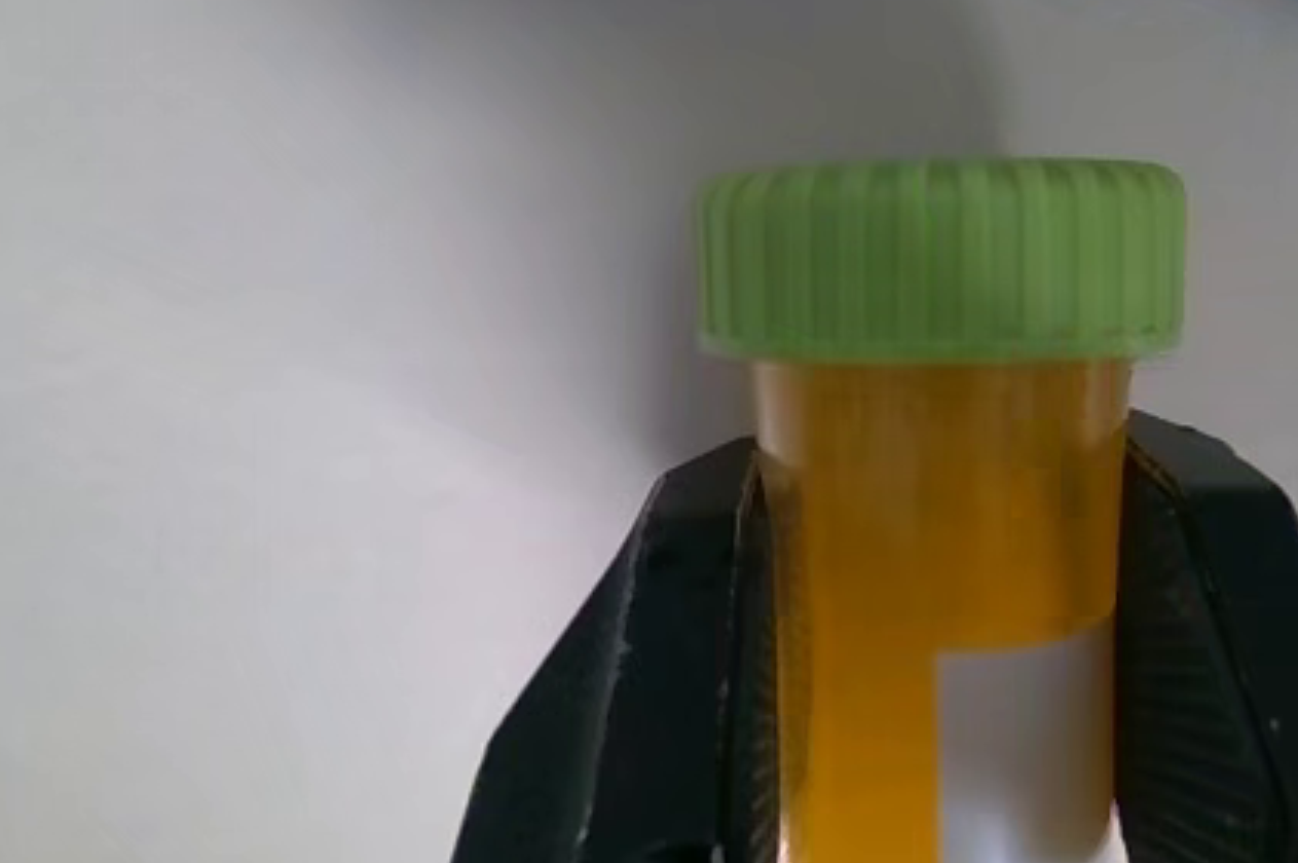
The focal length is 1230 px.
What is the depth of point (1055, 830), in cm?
8.4
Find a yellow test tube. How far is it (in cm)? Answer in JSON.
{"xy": [941, 322], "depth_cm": 7.6}
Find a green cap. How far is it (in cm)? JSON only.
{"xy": [941, 260], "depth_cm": 7.5}
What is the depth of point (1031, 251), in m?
0.075
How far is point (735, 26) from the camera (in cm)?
10.1
